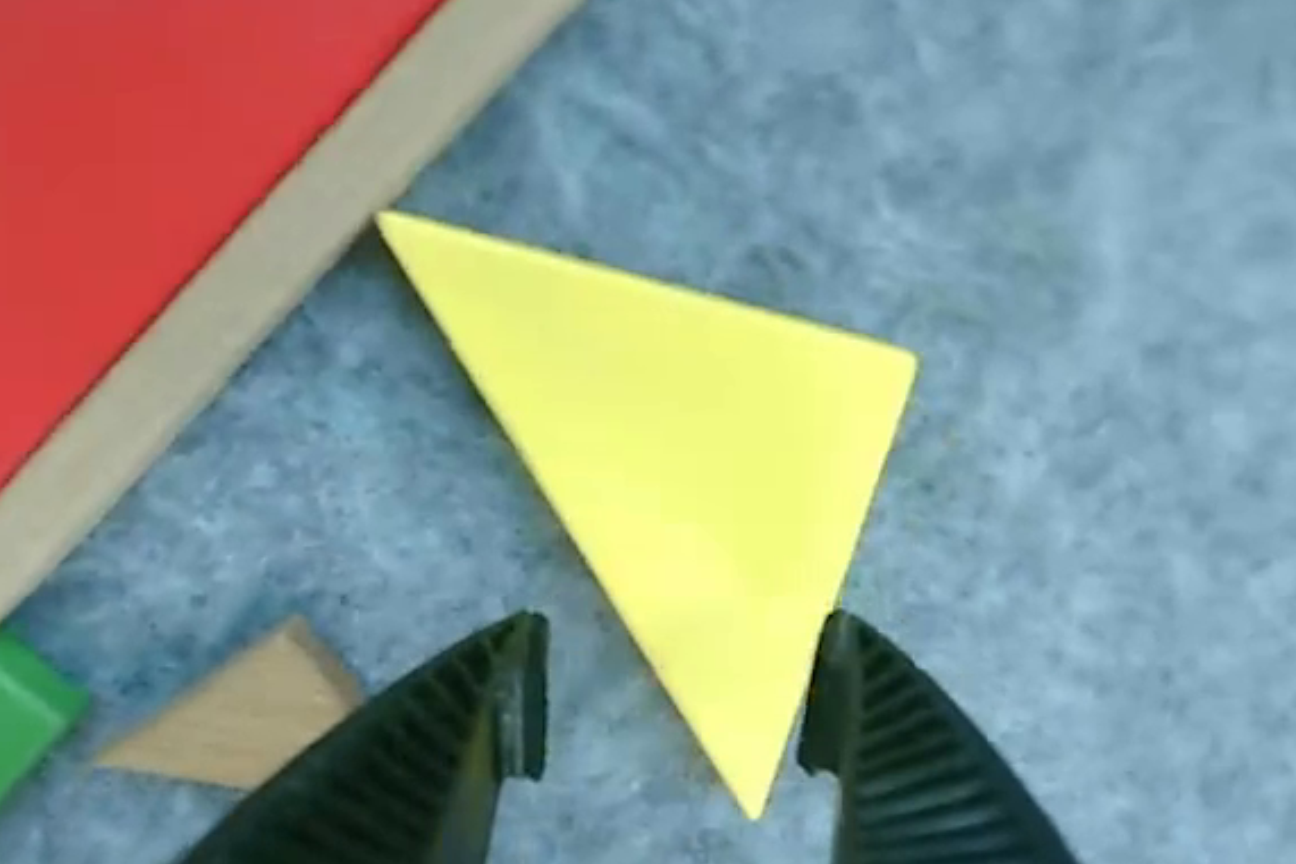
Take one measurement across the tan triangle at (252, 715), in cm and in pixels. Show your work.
True span ≈ 2.8 cm
Edges: (165, 777), (335, 657)
Span in the image = √((335 - 165)² + (777 - 657)²) = 208 px
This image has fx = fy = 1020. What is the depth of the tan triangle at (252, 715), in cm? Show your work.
Depth = focal length · true span / span in the image = 1020 · 2.8 / 208 = 13.7 cm
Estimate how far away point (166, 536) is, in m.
0.143
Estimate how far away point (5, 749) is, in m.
0.140
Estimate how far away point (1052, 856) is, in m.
0.086
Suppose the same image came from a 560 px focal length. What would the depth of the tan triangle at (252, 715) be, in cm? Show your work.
Depth = focal length · true span / span in the image = 560 · 2.8 / 208 = 7.5 cm
